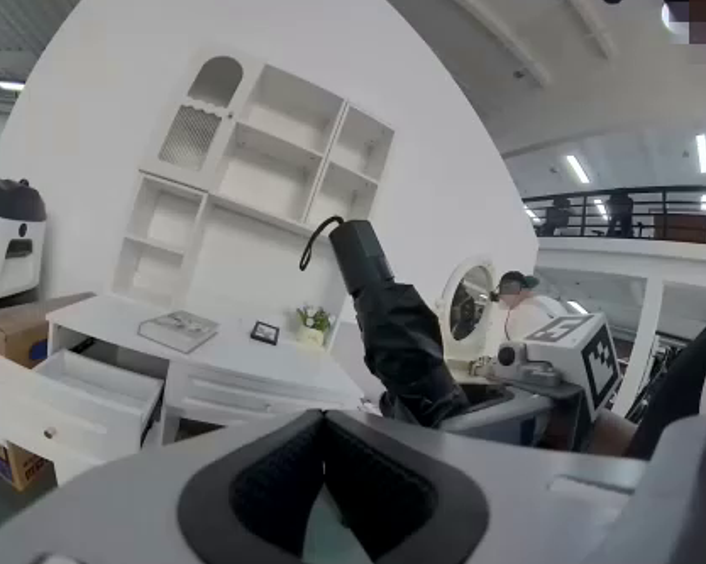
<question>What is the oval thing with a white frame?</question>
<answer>It is a mirror.</answer>
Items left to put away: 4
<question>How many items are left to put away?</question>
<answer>There are 4 items left to put away.</answer>
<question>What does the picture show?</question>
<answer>A gripper's wide-angle view shows a white desk with an open drawer and shelves above it, a folded black umbrella, and a person in a cap near an oval mirror.</answer>
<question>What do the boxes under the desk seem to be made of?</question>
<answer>They seem to be made of cardboard.</answer>
<question>Can you tell how far the spot at pixel column 231, row 263 is from the camera?</question>
<answer>Around 1.19 m</answer>
<question>In this picture, how far from the camera is the spot at pixel column 286, row 297?</question>
<answer>Around 1.33 m</answer>
<question>Would the spot at pixel column 444, row 158 be farther from the viewpoint than the spot at pixel column 292, row 188? True or false?</question>
<answer>True</answer>
<question>At what distance from the camera does the umbrella near column 397, row 334 appear?</question>
<answer>Around 0.16 m</answer>
